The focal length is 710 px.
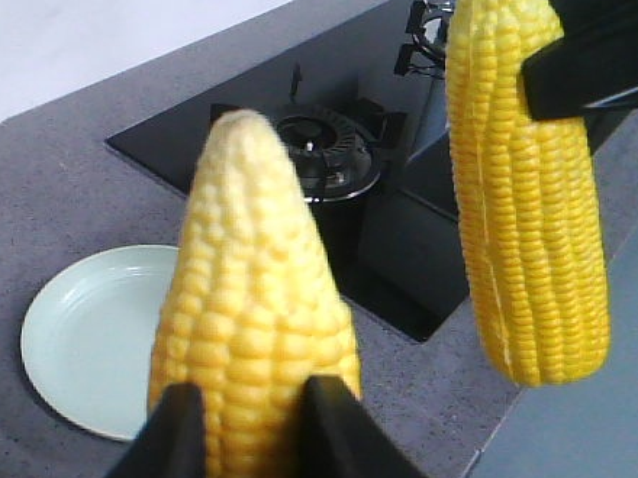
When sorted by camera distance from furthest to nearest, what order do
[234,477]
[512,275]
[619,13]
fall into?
[512,275] > [619,13] > [234,477]

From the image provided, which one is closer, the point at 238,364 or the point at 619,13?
the point at 238,364

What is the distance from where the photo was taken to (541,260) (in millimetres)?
293

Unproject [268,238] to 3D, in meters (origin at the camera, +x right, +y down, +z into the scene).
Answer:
(-0.008, 0.000, 0.114)

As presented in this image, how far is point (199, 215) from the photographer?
0.117 metres

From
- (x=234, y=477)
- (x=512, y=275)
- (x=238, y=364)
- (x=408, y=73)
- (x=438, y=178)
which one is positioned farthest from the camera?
(x=408, y=73)

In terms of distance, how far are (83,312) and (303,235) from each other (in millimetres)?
485

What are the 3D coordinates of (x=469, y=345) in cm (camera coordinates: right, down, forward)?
(12.4, 8.9, 61.0)

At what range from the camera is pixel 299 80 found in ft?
2.936

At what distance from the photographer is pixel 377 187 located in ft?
2.433

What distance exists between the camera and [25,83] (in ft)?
2.559

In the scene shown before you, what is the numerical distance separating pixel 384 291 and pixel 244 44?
1.556ft

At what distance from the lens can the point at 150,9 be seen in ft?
2.906

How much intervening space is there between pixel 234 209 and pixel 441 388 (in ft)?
1.591

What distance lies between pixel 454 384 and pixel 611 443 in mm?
1306

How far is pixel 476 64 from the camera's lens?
0.866 feet

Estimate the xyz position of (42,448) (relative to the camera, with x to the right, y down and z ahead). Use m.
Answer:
(-0.191, 0.146, 0.480)

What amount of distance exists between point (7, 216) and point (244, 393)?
1.950 ft

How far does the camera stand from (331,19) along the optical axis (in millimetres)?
1063

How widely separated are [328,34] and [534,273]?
786 millimetres

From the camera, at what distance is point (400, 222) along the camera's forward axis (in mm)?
710

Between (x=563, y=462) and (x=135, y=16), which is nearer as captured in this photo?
(x=135, y=16)

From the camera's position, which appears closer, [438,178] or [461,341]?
[461,341]
